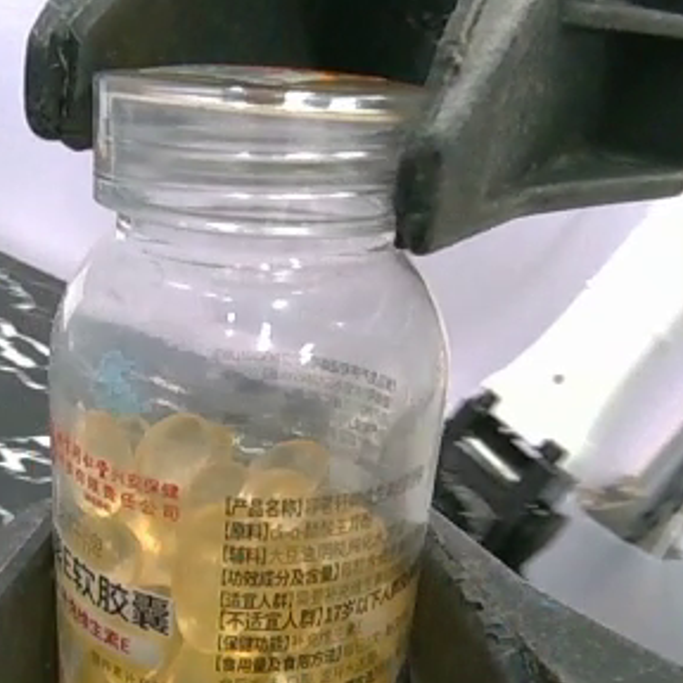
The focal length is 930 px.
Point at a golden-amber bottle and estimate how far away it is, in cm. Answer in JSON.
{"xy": [245, 480], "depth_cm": 10.2}
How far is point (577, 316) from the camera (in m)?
0.51
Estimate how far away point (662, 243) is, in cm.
48.9
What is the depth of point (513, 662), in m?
0.09
